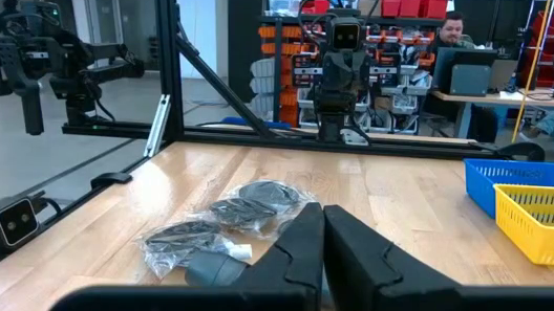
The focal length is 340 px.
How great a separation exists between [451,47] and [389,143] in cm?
182.5

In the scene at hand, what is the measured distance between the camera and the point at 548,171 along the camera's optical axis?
54.1cm

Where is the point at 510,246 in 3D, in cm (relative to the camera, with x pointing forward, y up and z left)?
(41.5, -11.4, -29.3)

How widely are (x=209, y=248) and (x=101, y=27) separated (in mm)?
4017

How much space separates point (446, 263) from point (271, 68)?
2.646 meters

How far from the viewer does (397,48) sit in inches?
85.49

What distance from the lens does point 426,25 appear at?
2244 millimetres

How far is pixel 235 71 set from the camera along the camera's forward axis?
3390 mm

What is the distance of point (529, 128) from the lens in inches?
118.71

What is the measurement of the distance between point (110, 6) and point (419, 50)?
3.133 m

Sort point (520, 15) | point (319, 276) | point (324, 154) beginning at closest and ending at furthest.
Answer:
1. point (319, 276)
2. point (324, 154)
3. point (520, 15)

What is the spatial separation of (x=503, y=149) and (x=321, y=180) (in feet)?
1.445

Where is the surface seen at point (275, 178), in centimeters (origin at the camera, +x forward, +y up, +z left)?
(60.9, -4.1, 0.2)

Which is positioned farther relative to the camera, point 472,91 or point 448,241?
point 472,91

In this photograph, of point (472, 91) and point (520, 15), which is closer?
point (472, 91)

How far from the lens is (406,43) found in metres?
2.193

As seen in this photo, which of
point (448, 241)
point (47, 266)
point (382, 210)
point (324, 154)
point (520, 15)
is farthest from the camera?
point (520, 15)

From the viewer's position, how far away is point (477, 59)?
6.945 feet

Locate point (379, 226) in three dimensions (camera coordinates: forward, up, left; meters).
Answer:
(0.456, -0.096, -0.138)

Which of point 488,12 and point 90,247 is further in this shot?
point 488,12

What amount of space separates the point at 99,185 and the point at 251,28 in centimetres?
295.0

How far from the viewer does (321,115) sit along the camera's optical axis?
2.435ft

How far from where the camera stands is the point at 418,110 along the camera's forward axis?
2287 mm
